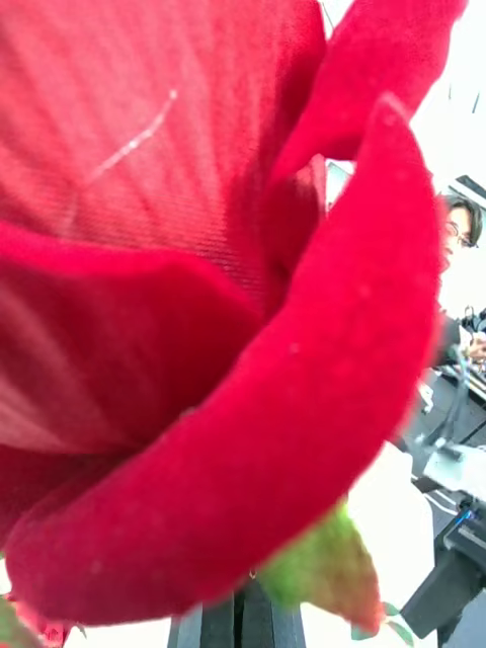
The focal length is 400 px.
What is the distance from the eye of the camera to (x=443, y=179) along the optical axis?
16.109 ft

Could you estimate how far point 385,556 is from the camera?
0.650 meters
